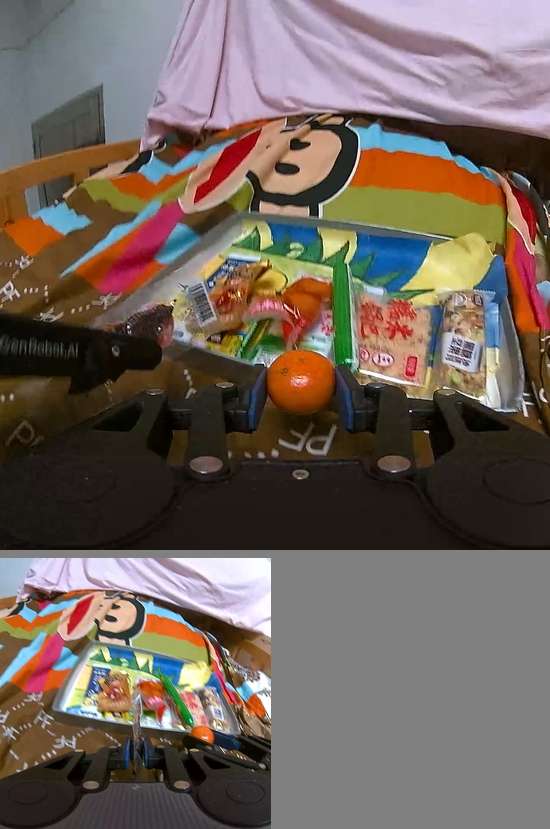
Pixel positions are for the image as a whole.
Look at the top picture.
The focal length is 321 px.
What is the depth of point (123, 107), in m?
1.06
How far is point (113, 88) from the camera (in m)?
1.03
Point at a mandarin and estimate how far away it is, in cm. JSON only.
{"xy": [300, 380], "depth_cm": 12.4}
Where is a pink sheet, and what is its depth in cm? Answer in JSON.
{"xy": [382, 64], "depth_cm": 50.5}
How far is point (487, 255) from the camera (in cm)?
31.0
